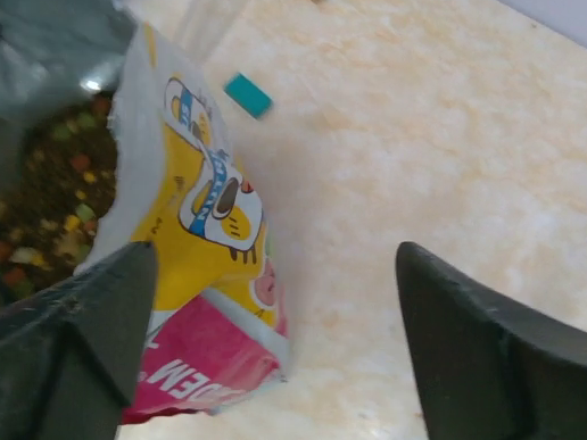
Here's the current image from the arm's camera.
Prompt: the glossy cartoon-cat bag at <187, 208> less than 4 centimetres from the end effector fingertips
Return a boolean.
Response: false

